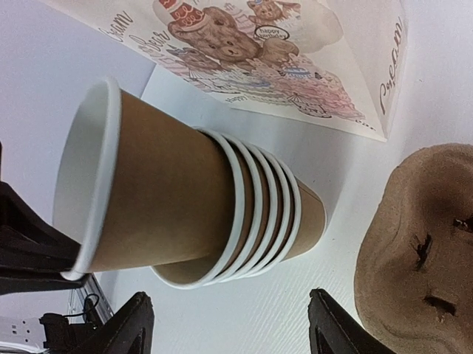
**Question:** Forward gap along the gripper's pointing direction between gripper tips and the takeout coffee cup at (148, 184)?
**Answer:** Approx. 0.9cm.

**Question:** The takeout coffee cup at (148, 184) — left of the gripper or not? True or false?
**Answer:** true

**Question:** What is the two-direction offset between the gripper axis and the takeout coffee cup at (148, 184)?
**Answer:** Move the gripper 2.6cm left and 5.1cm up.

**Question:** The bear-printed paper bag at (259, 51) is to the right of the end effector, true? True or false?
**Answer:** true

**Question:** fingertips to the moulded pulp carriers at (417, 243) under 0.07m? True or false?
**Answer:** false

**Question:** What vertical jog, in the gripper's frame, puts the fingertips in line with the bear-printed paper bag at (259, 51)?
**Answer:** Move 9.4cm up.

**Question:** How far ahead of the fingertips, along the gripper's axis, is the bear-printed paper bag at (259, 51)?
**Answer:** Estimated 10.1cm.

